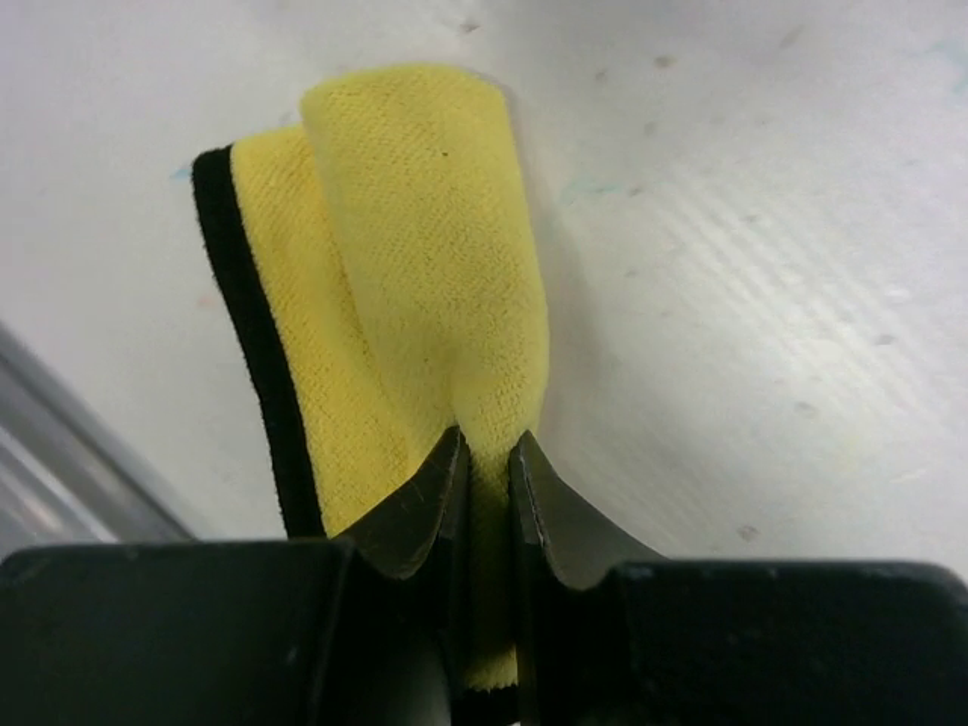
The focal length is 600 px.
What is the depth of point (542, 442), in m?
0.164
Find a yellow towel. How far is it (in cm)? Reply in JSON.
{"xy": [378, 230], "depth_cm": 13.3}
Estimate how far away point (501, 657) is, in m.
0.125
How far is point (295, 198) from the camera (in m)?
0.143
